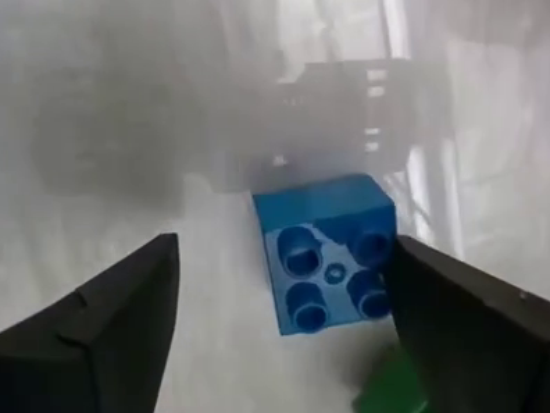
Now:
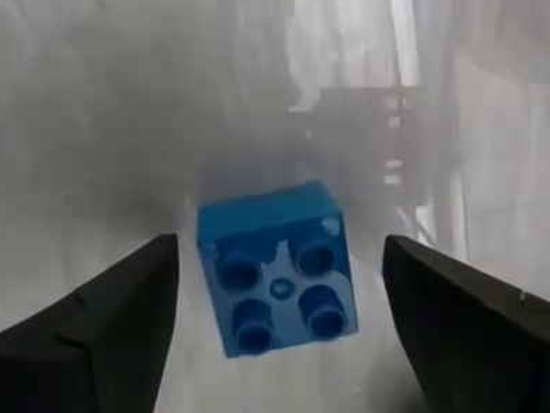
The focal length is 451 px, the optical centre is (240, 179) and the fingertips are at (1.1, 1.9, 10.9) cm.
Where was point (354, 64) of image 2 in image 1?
[343, 36]
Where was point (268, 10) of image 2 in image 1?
out of view
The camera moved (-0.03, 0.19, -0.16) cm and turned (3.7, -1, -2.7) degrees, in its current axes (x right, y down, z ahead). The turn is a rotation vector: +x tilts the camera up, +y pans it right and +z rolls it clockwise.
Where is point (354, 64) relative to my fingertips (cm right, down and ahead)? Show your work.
In image 1: (343, 36)
Lens distortion: small
With the camera's turn undone = (343, 36) rotated by (-3.7, 1, 2.7) degrees = (355, 72)
Parallax in y = 72 - 64 = 8 px, too small to triangulate
Depth by eye ≈ 10.7 cm
Right of the camera = (x - centre x) * depth / focal length = (354 - 240) * 10.7 / 451 = 2.7 cm
Down from the camera = (y - centre y) * depth / focal length = (64 - 179) * 10.7 / 451 = -2.7 cm
From the fingertips = (right, down, depth) - fingertips = (2.7, -2.7, 10.7) - (1.1, 1.9, 10.9) = (1.6, -4.6, -0.2) cm
Is that point where the fingertips would close? no
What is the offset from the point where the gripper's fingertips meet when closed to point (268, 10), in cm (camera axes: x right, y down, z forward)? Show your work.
In image 1: out of view, so can't triangulate
Depth by eye ≈ 10.2 cm
Right of the camera = (x - centre x) * depth / focal length = (268 - 240) * 10.2 / 451 = 0.6 cm
Down from the camera = (y - centre y) * depth / focal length = (10 - 179) * 10.2 / 451 = -3.8 cm
From the fingertips = (right, down, depth) - fingertips = (0.6, -3.8, 10.2) - (1.1, 1.9, 10.9) = (-0.5, -5.7, -0.7) cm
Is that point where the fingertips would close? no
